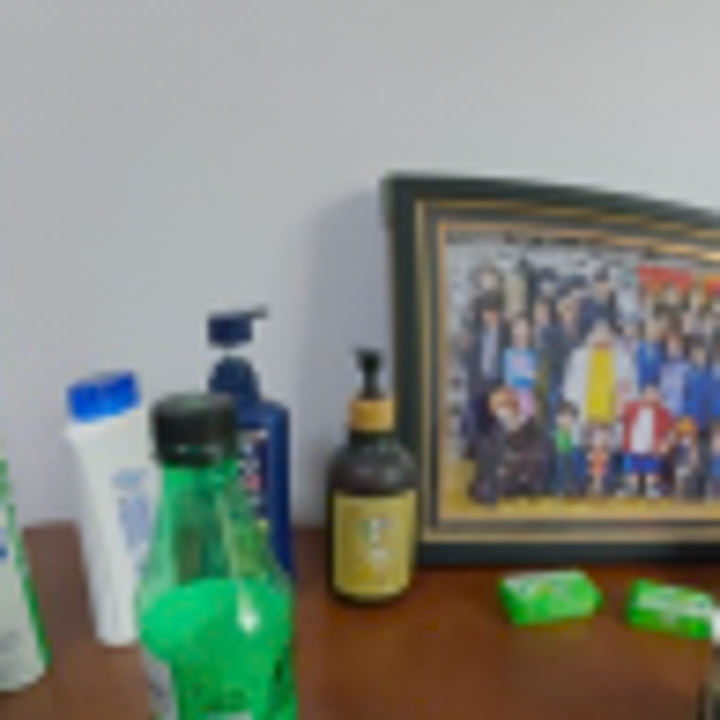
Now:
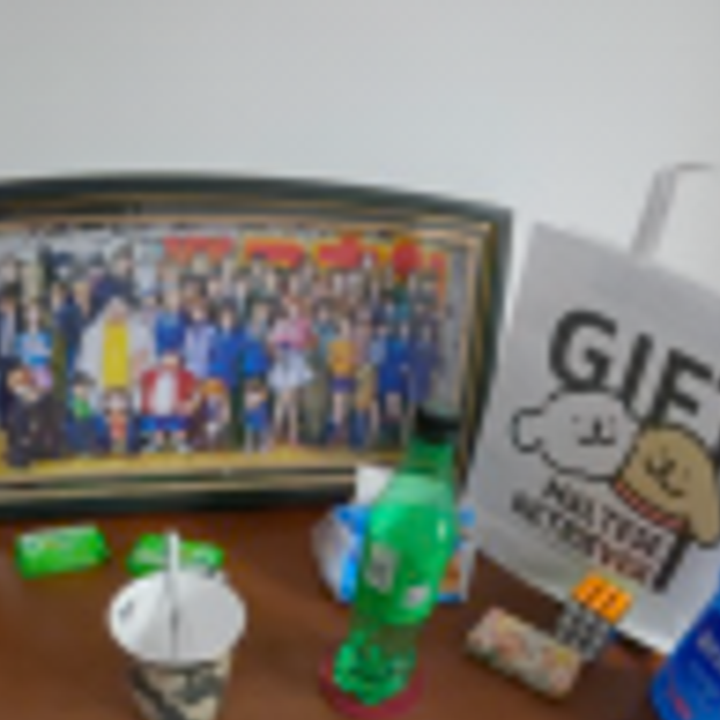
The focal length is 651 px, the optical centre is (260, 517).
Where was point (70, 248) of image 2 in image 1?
[551, 264]
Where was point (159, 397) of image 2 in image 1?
[639, 434]
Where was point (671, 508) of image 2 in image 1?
out of view
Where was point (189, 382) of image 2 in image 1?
[665, 420]
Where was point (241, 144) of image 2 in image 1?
[682, 181]
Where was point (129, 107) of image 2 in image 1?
[585, 128]
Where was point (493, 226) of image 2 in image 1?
out of view
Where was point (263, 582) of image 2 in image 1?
out of view
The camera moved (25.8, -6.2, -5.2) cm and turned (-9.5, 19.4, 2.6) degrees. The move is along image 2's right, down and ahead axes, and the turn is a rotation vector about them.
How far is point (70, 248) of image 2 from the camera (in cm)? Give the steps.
Match in image 1: (551, 264)
Lens distortion: too large to triangulate
Depth by eye: about 57.5 cm
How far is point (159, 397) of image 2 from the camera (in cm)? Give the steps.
Match in image 1: (639, 434)
Lens distortion: too large to triangulate
Depth by eye: about 65.2 cm
